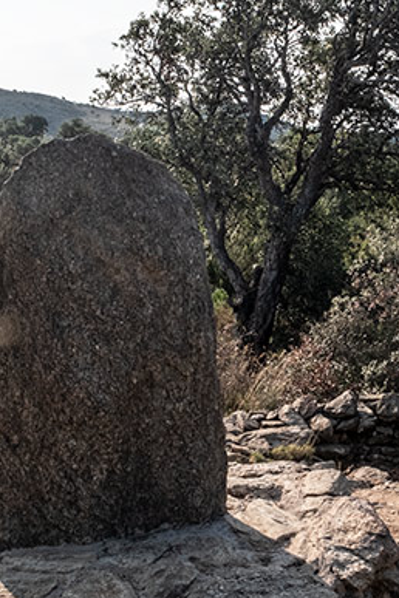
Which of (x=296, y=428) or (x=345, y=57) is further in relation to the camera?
(x=345, y=57)

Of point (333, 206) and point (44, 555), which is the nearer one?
point (44, 555)

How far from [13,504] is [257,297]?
1131cm

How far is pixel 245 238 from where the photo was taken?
17801mm

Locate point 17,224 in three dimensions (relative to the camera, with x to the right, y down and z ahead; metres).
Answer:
(-0.79, -0.33, 3.90)

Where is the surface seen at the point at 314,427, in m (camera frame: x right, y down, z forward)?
(1.08, 1.19, 8.24)

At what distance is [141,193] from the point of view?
3914mm

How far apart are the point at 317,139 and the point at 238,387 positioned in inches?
301

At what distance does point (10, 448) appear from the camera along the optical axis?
3949 mm

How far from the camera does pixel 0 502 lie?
3.96 m

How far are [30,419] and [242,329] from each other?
1087 centimetres

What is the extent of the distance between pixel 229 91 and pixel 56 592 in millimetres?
12786

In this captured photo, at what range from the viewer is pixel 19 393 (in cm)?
392

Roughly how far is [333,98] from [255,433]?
26.9ft

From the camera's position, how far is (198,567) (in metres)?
3.63

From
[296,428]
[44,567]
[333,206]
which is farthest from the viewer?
[333,206]

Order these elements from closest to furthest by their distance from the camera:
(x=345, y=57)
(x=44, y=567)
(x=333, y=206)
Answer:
1. (x=44, y=567)
2. (x=345, y=57)
3. (x=333, y=206)

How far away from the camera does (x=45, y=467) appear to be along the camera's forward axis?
12.9 ft

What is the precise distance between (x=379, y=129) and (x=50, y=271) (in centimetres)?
1212

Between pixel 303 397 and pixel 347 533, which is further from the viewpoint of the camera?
pixel 303 397

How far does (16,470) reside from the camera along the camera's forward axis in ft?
13.0

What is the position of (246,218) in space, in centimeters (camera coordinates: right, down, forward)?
(91, -155, 1688)

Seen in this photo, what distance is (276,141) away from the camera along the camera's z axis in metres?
16.4
